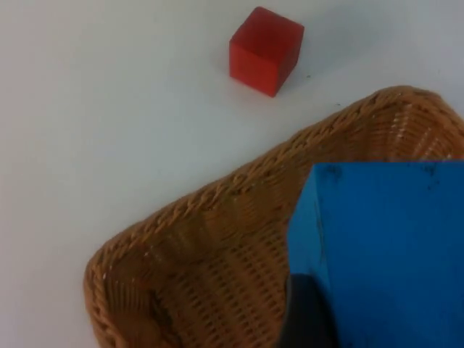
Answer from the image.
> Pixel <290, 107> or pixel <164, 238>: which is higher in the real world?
Pixel <164, 238>
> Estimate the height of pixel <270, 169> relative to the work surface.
2.5 inches
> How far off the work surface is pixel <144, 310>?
0.9 inches
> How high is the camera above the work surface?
13.5 inches
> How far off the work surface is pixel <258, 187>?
2.0 inches
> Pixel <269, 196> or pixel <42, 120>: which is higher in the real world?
Pixel <269, 196>
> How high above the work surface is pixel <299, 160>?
2.1 inches
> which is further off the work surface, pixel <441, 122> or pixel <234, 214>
Pixel <441, 122>
